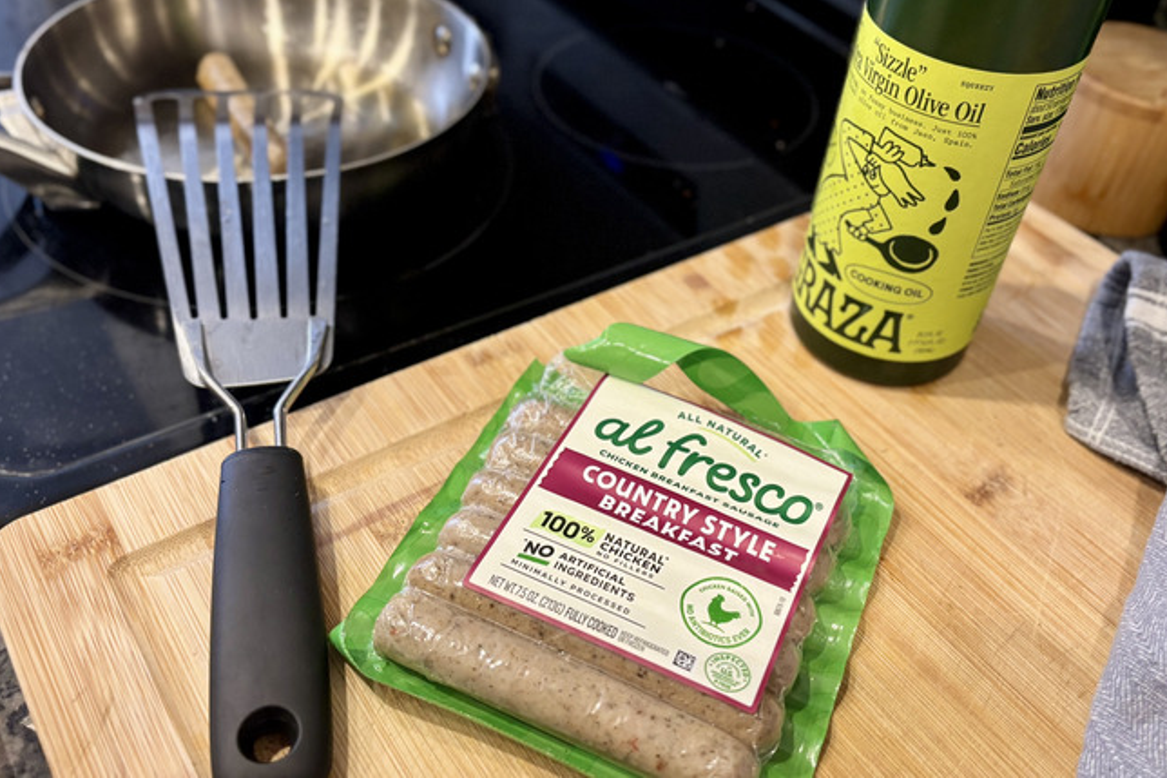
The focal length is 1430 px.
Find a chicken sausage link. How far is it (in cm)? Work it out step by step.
Location: (602, 659)
Endpoints: (410, 572), (780, 735)
Size in the image = sqrt((780 - 410)**2 + (735 - 572)**2) = 404 px
Real size ~ 11.2 cm
Distance = focal length * real size / size in the image = 1430 * 11.2 / 404 = 39.6 cm
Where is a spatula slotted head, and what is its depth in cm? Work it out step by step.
Location: (240, 243)
Endpoints: (236, 95), (254, 381)
Size in the image = sqrt((254 - 236)**2 + (381 - 95)**2) = 287 px
Real size ~ 10.4 cm
Distance = focal length * real size / size in the image = 1430 * 10.4 / 287 = 51.8 cm
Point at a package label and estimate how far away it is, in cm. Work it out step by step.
Location: (665, 539)
Endpoints: (506, 521), (814, 557)
Size in the image = sqrt((814 - 506)**2 + (557 - 521)**2) = 310 px
Real size ~ 9.1 cm
Distance = focal length * real size / size in the image = 1430 * 9.1 / 310 = 42.0 cm
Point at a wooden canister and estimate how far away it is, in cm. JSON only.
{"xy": [1135, 129], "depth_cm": 57.5}
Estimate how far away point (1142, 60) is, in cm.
59.4
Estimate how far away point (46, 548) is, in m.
0.43
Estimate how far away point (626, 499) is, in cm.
42.9
